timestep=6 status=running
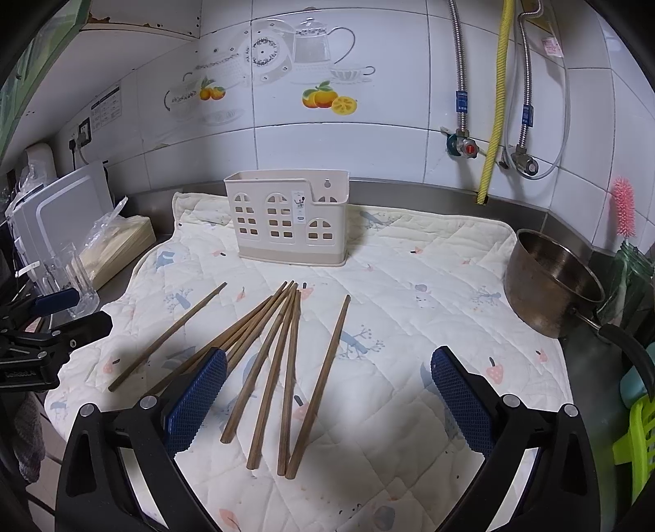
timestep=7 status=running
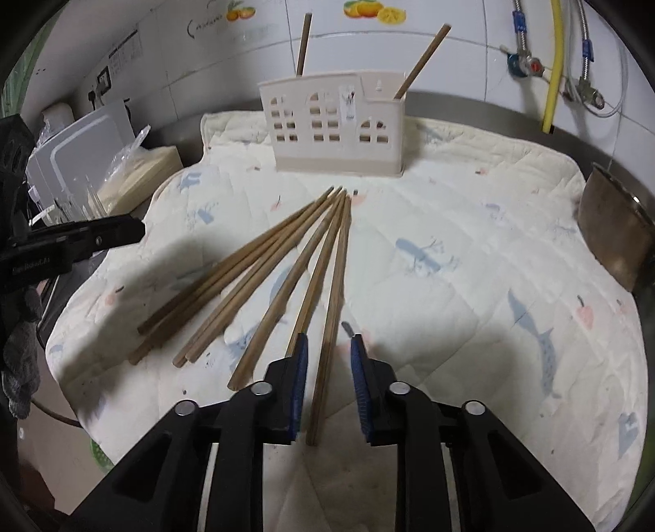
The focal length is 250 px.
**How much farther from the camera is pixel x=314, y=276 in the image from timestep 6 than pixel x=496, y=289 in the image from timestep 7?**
217 mm.

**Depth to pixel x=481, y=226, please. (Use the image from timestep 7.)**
About 224 mm.

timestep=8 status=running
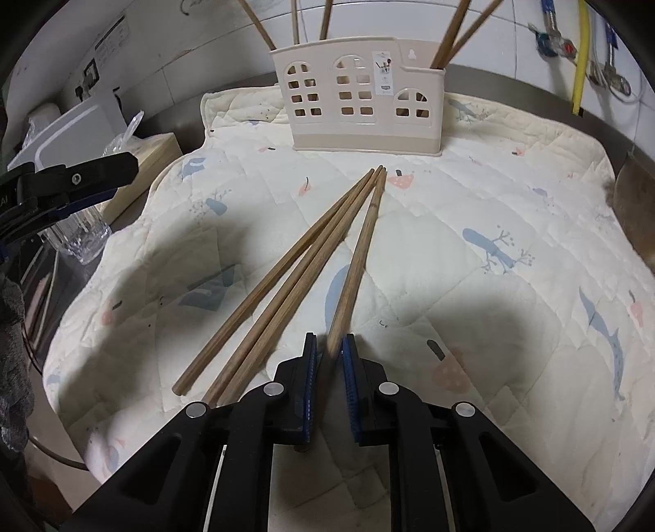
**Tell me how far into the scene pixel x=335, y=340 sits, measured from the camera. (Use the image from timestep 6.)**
About 279 mm.

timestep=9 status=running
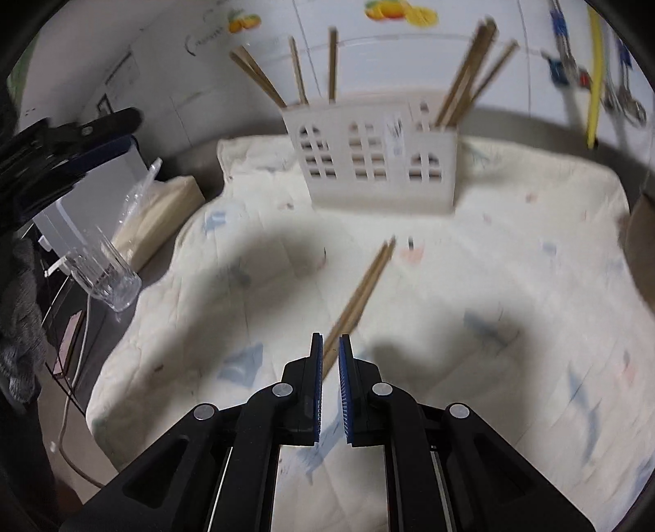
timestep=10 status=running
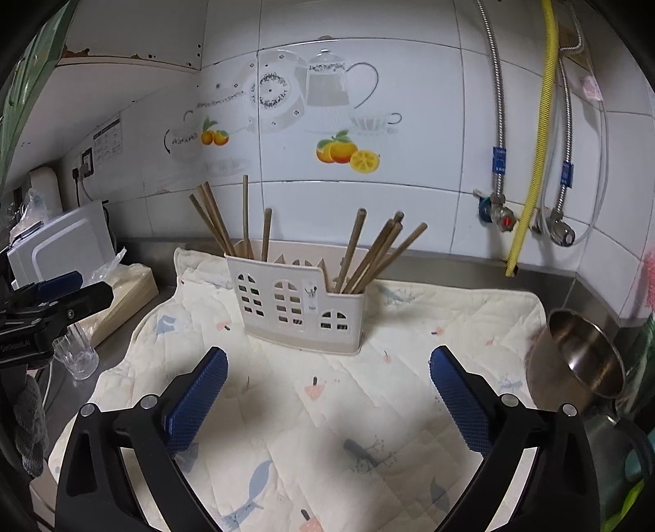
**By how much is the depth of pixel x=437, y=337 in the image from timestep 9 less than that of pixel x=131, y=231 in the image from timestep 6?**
279 mm.

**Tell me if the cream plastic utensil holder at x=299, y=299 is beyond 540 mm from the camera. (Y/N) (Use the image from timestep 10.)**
N.

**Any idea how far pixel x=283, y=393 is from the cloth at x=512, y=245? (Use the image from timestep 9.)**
About 267 mm.

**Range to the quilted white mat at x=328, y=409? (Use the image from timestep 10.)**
About 276 mm.

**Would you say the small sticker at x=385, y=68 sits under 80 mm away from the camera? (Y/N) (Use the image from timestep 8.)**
N.

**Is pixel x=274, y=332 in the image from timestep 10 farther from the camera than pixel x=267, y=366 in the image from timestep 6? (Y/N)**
Y.

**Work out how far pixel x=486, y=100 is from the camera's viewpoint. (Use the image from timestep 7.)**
About 276 mm.

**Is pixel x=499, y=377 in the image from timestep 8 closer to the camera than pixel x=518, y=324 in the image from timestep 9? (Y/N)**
Y.

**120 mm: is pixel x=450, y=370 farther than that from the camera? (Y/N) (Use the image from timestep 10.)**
N.

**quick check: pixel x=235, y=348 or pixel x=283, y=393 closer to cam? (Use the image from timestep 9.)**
Pixel x=283, y=393.

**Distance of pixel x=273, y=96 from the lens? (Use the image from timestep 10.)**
About 326 mm.

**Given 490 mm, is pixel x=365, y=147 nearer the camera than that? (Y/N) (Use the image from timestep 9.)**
Y.

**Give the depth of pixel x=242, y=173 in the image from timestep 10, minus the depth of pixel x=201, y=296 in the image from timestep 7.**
211 mm.

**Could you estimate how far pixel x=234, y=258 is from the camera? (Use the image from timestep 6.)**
About 432 mm.

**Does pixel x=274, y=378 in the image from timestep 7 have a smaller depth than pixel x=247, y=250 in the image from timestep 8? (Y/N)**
Y.

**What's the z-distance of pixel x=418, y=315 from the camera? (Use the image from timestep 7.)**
About 163 mm.

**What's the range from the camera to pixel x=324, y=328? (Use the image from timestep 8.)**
About 134 mm.

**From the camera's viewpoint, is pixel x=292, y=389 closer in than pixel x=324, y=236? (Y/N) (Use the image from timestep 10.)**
Y.

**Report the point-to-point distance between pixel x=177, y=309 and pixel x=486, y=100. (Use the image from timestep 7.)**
About 516 mm.

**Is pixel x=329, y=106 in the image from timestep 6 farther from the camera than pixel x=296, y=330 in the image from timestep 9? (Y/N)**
Y.

